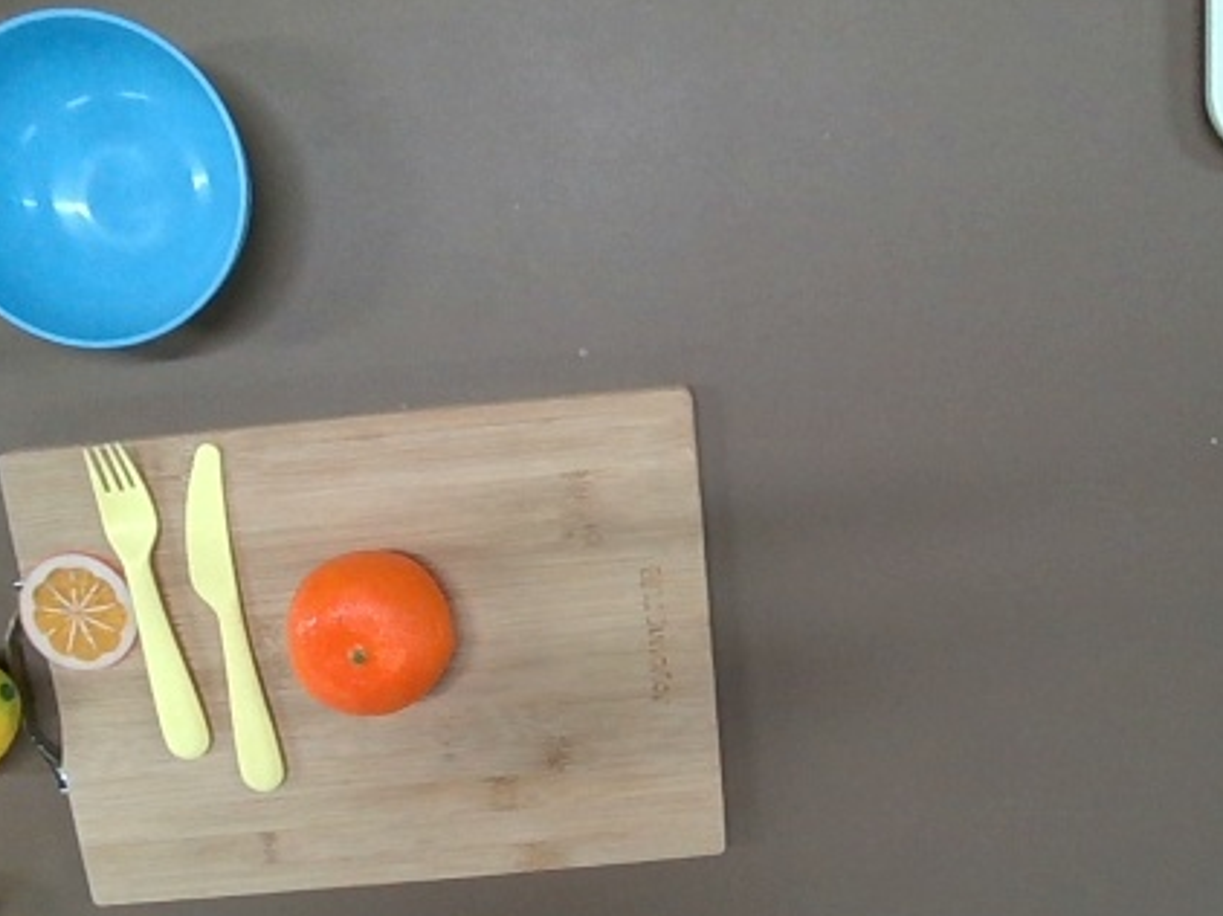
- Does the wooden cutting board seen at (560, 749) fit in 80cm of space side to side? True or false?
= true
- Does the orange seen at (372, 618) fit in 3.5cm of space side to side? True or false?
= false
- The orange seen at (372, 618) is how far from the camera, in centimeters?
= 49
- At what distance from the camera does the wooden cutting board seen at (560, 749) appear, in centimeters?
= 56
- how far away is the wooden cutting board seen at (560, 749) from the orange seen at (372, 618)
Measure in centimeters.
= 13
